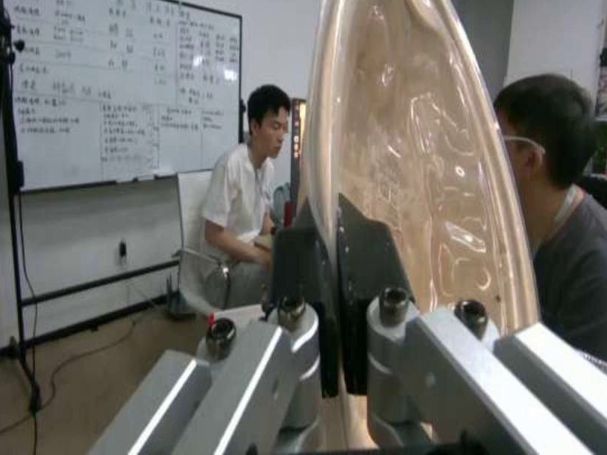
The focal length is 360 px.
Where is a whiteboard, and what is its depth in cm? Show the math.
Pixel: (127, 76)
Edge pixels: (14, 73), (240, 56)
Size in the image = √((240 − 14)² + (73 − 56)²) = 227 px
Actual size ≈ 139.3 cm
Depth = focal length × actual size / size in the image = 360 × 139.3 / 227 = 220.9 cm
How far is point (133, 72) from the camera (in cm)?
220.9
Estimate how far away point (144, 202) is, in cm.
256.9
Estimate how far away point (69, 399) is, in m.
1.836
